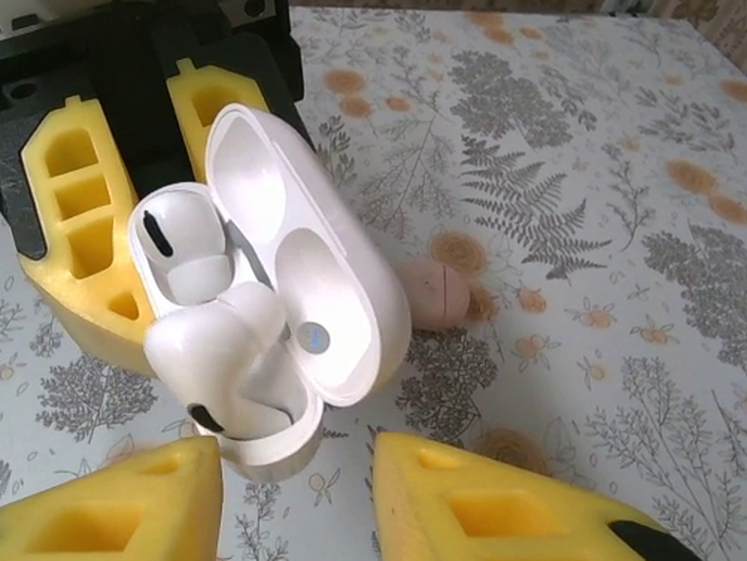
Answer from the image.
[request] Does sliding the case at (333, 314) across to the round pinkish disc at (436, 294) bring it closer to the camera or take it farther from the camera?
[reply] Farther
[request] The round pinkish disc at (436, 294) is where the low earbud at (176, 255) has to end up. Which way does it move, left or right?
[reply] Right
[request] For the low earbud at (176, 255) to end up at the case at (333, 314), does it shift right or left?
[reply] Right
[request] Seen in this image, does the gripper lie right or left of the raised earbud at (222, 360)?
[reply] Right
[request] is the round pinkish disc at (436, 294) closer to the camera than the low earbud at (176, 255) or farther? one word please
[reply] Farther
